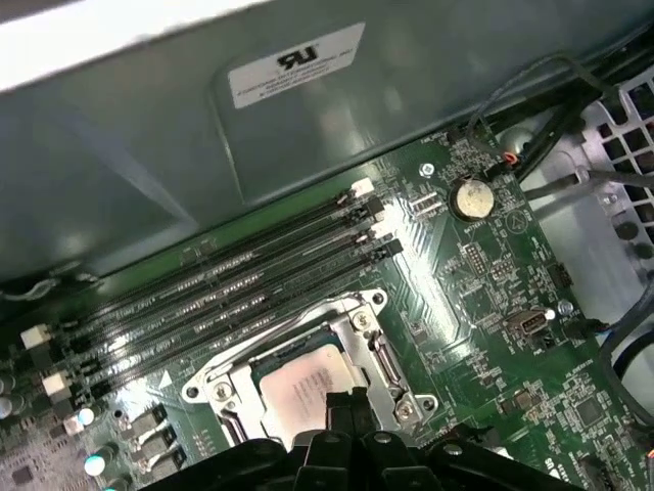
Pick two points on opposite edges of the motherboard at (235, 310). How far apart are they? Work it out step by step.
Real span ~ 26.0 cm
Endpoints: (33, 311), (579, 310)
Apparent span = sqrt((579 - 33)**2 + (311 - 310)**2) = 546 px
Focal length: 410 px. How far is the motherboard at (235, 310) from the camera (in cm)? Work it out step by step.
Depth = focal length * real span / apparent span = 410 * 26.0 / 546 = 19.5 cm
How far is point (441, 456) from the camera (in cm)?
10.5
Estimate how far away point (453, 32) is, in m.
0.106
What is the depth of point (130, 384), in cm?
17.6
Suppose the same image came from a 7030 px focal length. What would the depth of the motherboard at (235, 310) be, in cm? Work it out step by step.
Depth = focal length * real span / apparent span = 7030 * 26.0 / 546 = 334.8 cm
